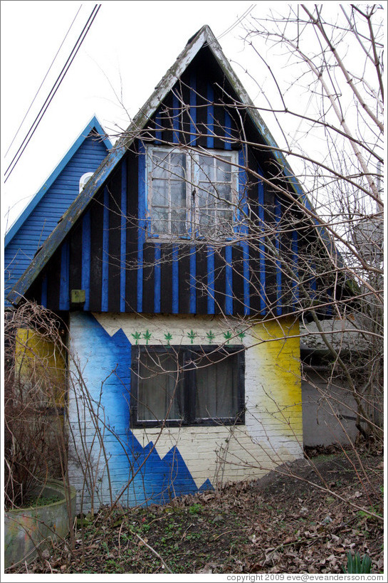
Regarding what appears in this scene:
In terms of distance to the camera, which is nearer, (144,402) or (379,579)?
(379,579)

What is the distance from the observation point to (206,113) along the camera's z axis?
8109 mm

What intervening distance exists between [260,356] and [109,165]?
3.67m

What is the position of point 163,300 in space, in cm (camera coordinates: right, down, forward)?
(-45, 14, 765)

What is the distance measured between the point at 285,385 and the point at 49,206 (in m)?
8.34

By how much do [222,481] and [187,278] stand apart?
3.03m

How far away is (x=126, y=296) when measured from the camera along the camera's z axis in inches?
295

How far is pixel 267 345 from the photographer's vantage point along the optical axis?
8211 mm

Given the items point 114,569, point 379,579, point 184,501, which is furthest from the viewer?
point 184,501

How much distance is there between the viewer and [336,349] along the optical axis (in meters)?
9.62

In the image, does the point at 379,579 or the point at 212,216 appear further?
the point at 212,216

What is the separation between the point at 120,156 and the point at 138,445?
160 inches

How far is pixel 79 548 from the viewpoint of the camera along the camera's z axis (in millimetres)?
5633

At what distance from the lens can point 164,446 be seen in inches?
296

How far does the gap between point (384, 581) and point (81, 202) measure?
17.8 feet

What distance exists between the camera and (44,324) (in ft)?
19.7

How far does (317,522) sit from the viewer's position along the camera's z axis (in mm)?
5805

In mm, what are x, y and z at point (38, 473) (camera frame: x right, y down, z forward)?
(-1828, 2137, 6078)

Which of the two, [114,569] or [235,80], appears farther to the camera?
[235,80]

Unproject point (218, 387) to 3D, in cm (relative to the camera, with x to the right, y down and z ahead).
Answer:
(39, 149, 802)

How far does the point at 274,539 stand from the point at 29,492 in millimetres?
2863

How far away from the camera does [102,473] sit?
7.19 meters

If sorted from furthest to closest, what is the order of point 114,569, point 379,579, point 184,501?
point 184,501 → point 114,569 → point 379,579
